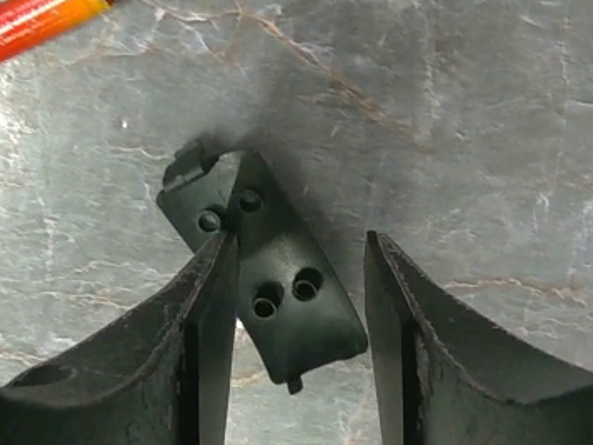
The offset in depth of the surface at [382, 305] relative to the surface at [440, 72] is -2.3 cm.
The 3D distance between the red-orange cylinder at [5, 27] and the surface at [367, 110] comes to 7.6 cm.
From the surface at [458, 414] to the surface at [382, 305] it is 5.6 cm.
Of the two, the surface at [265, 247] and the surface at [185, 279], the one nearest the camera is the surface at [185, 279].
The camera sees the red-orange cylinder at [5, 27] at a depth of 12.3 cm.
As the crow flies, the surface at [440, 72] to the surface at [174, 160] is 6.3 cm.
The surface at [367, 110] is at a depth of 14.5 cm.
